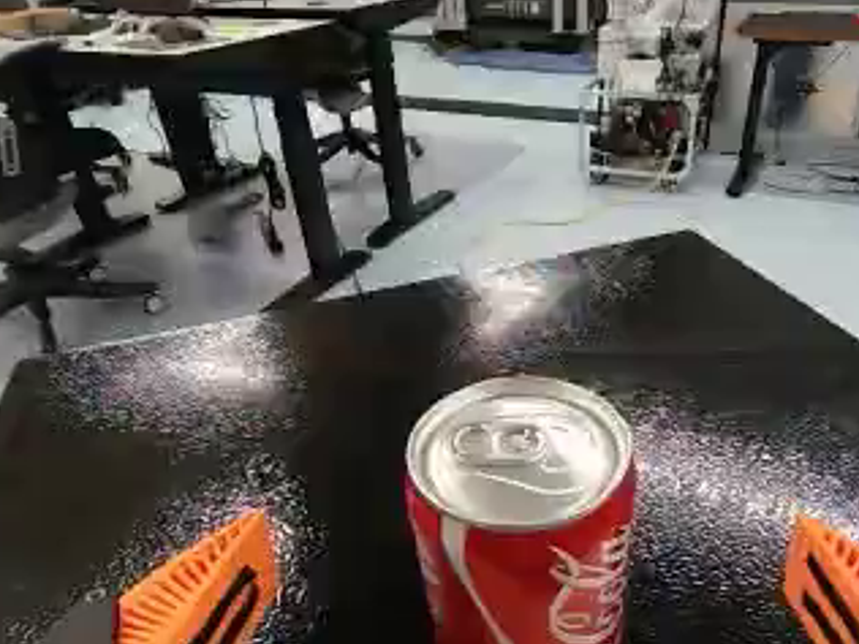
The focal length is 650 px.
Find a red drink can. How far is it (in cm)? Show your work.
Pixel: (517, 463)
Opposite edges: (419, 565), (626, 565)
Size in the image = 626 - 419 = 207 px
Real size: about 5.1 cm
Distance from the camera = focal length * real size / size in the image = 650 * 5.1 / 207 = 16.0 cm
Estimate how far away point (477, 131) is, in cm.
369.8
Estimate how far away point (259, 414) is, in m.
0.337
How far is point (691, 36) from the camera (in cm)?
277.5
